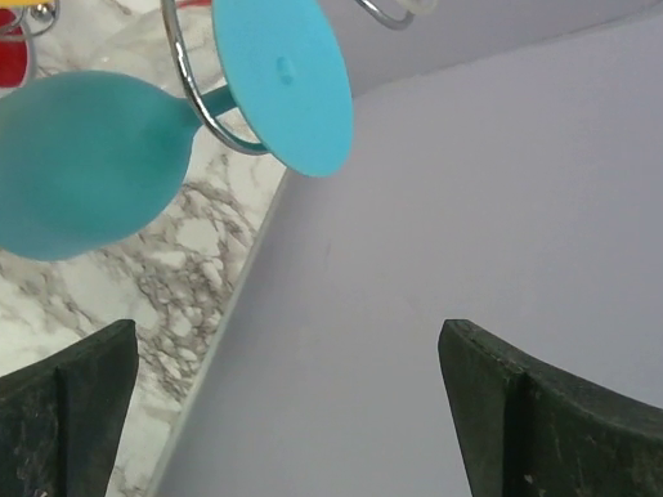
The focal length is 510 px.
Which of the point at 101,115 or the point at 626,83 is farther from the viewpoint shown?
the point at 626,83

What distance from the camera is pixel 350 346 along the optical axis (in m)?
0.501

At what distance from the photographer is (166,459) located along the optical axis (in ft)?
1.696

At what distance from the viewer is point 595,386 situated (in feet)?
0.311

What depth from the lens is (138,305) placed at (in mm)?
485

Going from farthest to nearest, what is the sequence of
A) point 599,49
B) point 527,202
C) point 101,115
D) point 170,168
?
1. point 599,49
2. point 527,202
3. point 170,168
4. point 101,115

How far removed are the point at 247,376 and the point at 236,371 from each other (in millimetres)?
22

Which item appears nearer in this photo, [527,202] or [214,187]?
[527,202]

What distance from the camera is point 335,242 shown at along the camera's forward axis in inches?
23.43

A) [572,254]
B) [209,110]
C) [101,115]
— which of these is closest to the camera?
[209,110]

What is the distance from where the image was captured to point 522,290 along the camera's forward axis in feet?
1.423

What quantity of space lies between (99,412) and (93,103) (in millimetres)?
125

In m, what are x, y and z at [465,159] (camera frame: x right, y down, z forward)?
(0.143, -0.095, 0.550)

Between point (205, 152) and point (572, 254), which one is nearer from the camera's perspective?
point (572, 254)

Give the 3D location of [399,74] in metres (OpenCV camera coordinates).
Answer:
(0.090, -0.231, 0.681)

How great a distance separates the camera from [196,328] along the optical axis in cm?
53.7

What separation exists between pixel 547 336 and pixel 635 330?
0.196ft

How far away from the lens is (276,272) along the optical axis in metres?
0.621

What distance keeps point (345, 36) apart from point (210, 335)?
1.342 feet

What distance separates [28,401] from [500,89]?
58.0 cm

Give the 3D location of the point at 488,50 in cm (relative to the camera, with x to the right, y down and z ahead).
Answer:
(18.4, -23.1, 60.5)

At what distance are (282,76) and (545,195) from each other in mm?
370

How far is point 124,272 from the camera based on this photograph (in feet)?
1.556
